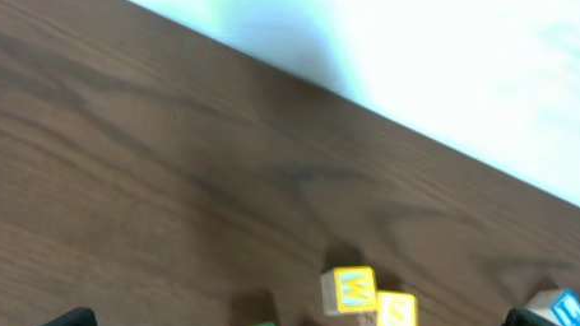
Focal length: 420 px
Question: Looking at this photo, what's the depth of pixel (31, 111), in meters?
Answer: 0.307m

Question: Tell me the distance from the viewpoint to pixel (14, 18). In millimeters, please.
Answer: 333mm

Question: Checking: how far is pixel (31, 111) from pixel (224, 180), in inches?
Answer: 5.9in

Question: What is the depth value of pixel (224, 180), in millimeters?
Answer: 326mm

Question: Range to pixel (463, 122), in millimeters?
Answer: 384mm

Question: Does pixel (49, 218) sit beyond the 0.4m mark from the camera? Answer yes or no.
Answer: no

